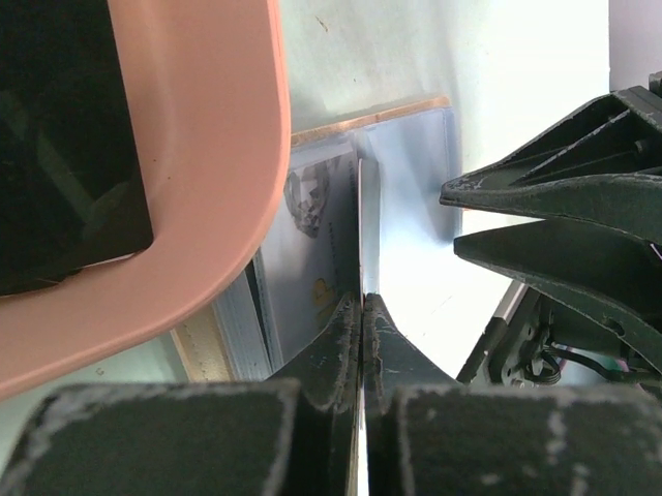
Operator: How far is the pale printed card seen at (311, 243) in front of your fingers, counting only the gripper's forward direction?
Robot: Roughly 0.4 in ahead of the tips.
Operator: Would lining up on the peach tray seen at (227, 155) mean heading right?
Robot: nope
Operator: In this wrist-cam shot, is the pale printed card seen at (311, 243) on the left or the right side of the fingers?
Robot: The pale printed card seen at (311, 243)? left.
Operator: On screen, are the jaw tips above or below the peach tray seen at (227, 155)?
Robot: In the photo, the jaw tips are below the peach tray seen at (227, 155).
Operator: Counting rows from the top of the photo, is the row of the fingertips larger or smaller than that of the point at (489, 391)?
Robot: The row number is smaller for the fingertips.
